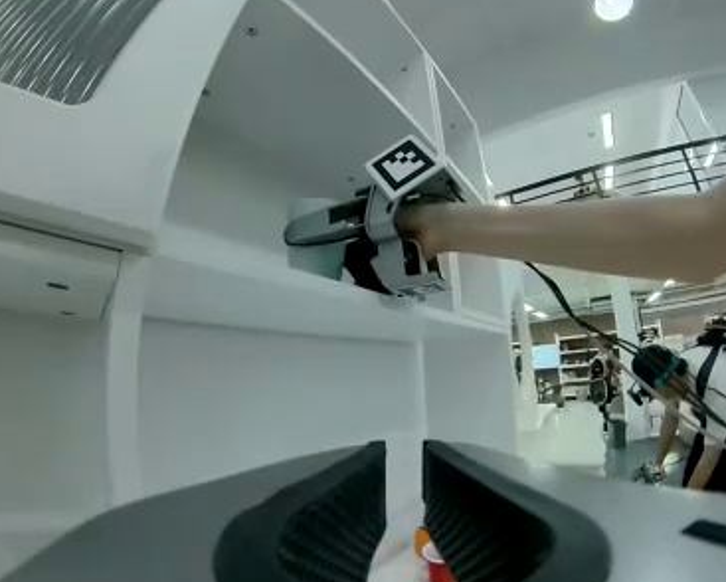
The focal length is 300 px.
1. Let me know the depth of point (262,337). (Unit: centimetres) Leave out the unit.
45.8
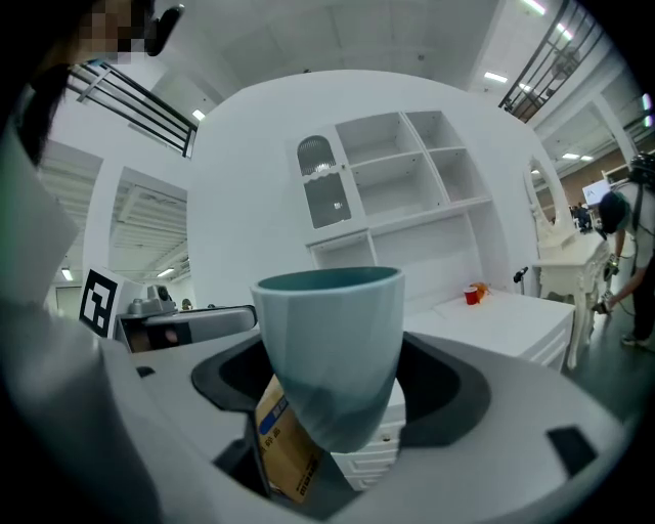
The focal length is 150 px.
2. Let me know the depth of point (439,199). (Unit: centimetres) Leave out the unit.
62.4
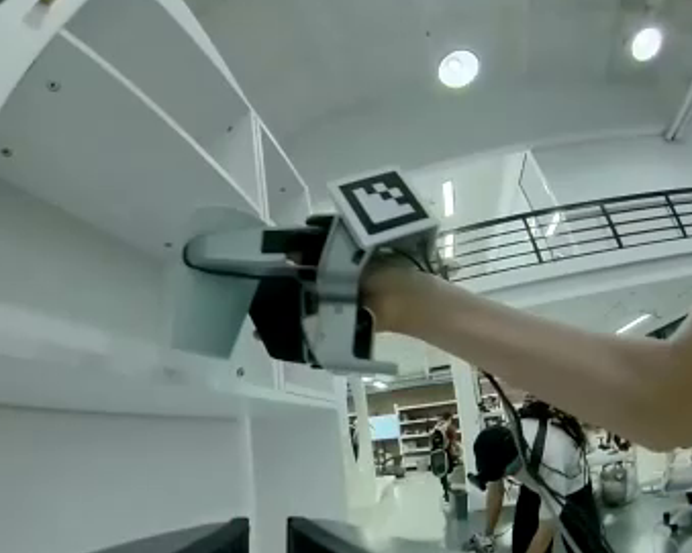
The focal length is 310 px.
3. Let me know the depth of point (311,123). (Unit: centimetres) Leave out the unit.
483.7
